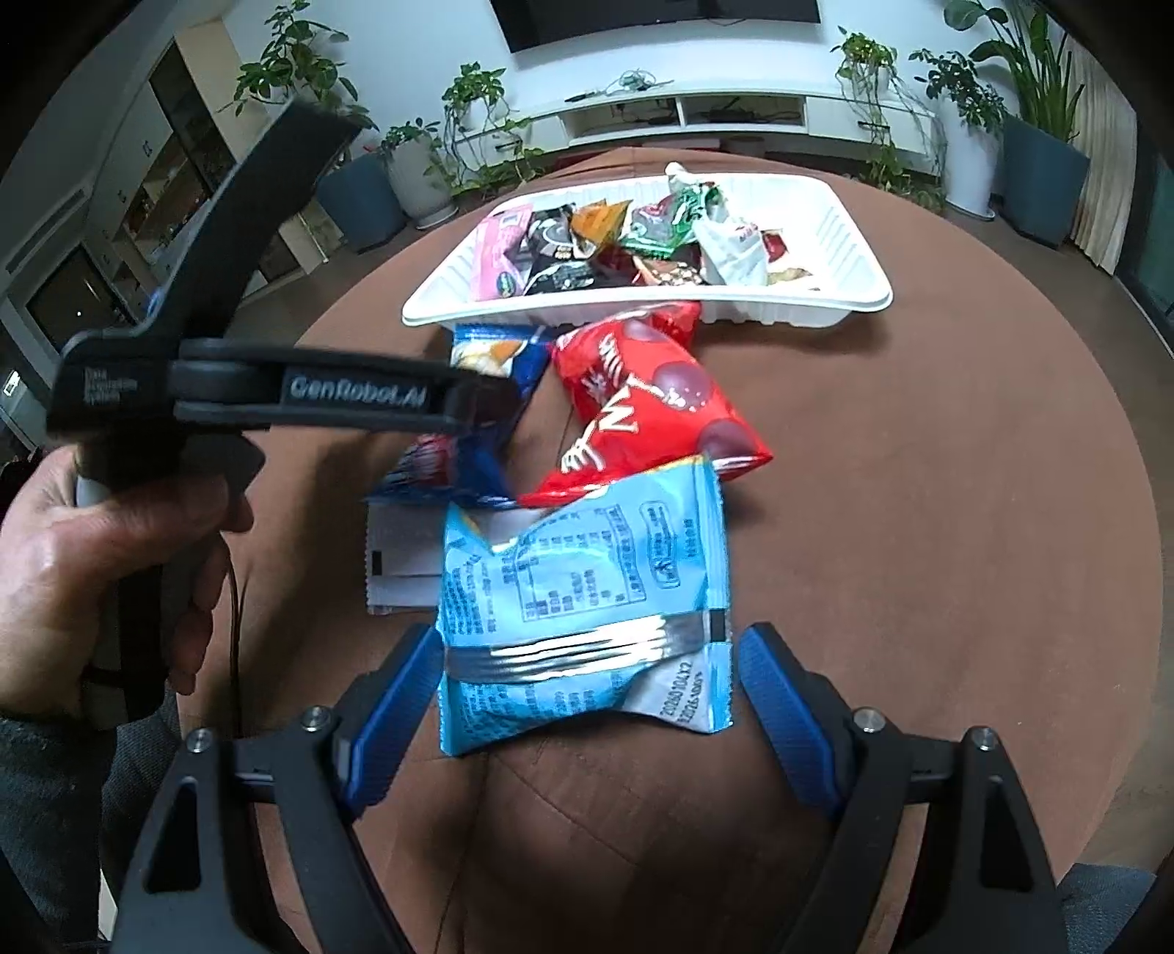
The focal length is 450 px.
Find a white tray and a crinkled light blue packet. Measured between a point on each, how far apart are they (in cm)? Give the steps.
White tray: at (821, 236), depth ≈ 23.4 cm
Crinkled light blue packet: at (605, 607), depth ≈ 12.0 cm
Offset in the image plane ≈ 25.8 cm
Depth offset = 23.4 − 12.0 = 11.4 cm
Total distance = √(offset in the image plane² + depth offset²) = √(25.8² + 11.4²) = 28.2 cm
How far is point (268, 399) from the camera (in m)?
0.087
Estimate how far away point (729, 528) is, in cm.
16.3
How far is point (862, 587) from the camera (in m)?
0.138
